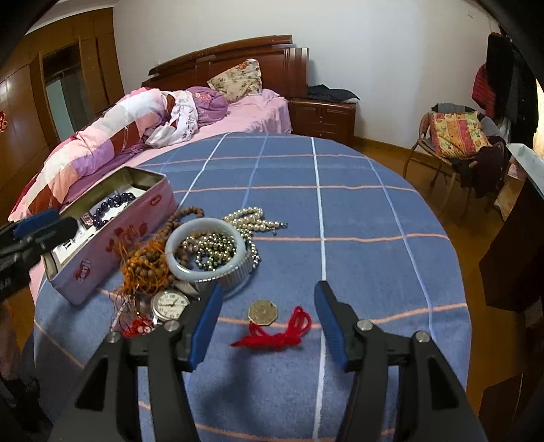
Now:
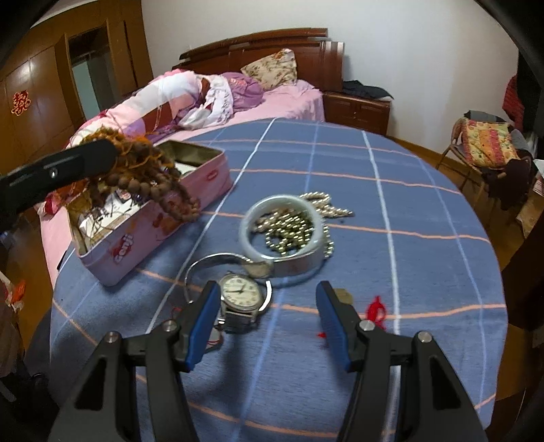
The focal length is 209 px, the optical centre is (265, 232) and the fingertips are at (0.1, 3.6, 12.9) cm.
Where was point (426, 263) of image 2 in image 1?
[363, 268]
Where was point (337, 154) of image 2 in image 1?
[280, 166]
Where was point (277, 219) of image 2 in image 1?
[206, 239]
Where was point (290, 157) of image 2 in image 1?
[234, 173]
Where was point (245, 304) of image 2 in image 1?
[176, 316]
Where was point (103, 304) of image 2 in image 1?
[73, 322]
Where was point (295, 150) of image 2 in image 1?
[241, 165]
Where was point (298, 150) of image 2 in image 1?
[243, 165]
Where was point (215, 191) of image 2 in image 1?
[160, 214]
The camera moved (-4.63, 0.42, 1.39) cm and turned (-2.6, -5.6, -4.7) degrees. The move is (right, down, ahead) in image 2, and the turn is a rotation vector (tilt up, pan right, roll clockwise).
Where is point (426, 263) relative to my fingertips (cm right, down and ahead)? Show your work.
Same point in image 1: (363, 268)
Lens distortion: too large to triangulate
Depth ≈ 14.9 cm
Right of the camera ≈ 14.8 cm
Down from the camera ≈ 2.8 cm
From the fingertips = (right, down, depth) − fingertips = (14.8, 2.8, 14.9) − (0.1, 3.6, 12.9) = (14.7, -0.8, 2.0) cm
Between the fingers? no
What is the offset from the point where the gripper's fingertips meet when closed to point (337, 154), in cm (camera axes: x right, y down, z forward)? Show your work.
Same point in image 1: (280, 166)
Lens distortion: too large to triangulate
Depth ≈ 28.5 cm
Right of the camera ≈ 10.8 cm
Down from the camera ≈ -11.6 cm
From the fingertips = (right, down, depth) − fingertips = (10.8, -11.6, 28.5) − (0.1, 3.6, 12.9) = (10.7, -15.2, 15.6) cm
Between the fingers? no
